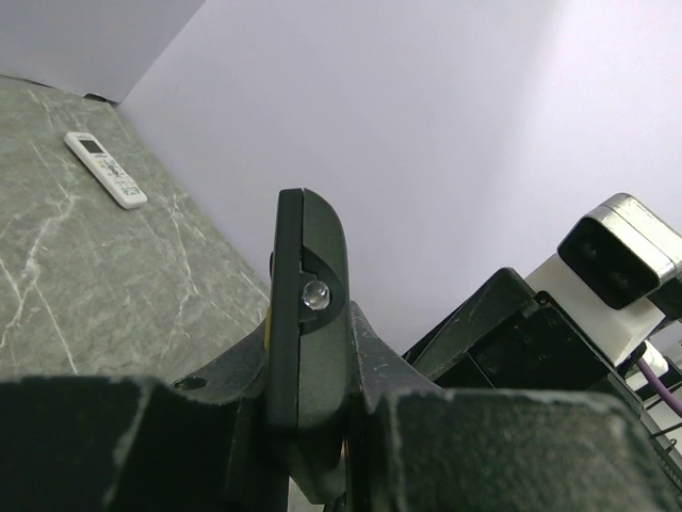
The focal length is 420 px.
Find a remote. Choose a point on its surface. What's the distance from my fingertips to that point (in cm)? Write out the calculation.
Where the fingertips would meet: at (323, 308), depth ≈ 14.9 cm
Remote: at (83, 144), depth ≈ 58.5 cm
Forward = object depth - fingertip depth = 58.5 - 14.9 = 43.6 cm
Right of the fingertips ≈ -35.7 cm
Down from the fingertips ≈ -17.9 cm
Distance = √(forward² + right² + down²) = √(43.6² + (-35.7)² + (-17.9)²) = 59.1 cm
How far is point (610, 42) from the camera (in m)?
0.65
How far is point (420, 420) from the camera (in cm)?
3.2
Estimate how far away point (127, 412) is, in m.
0.03
